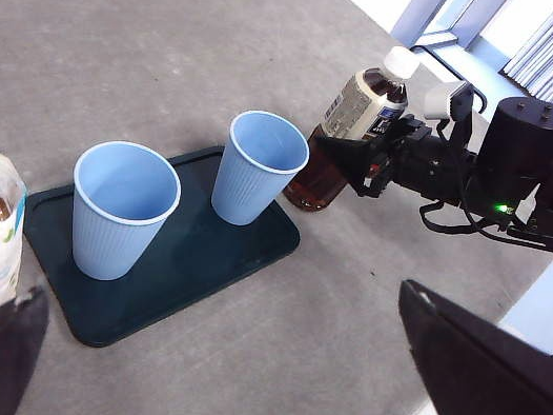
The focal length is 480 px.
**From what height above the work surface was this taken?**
40.0 centimetres

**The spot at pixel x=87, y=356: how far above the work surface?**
0.0 centimetres

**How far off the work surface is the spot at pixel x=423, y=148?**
16.0 centimetres

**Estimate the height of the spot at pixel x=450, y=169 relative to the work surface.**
16.3 centimetres

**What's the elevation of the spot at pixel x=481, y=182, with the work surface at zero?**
17.3 centimetres

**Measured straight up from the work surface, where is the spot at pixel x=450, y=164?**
16.6 centimetres

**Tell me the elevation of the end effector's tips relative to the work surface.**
29.6 centimetres

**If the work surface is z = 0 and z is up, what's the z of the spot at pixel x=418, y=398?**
0.0 centimetres

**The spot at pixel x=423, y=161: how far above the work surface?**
15.2 centimetres

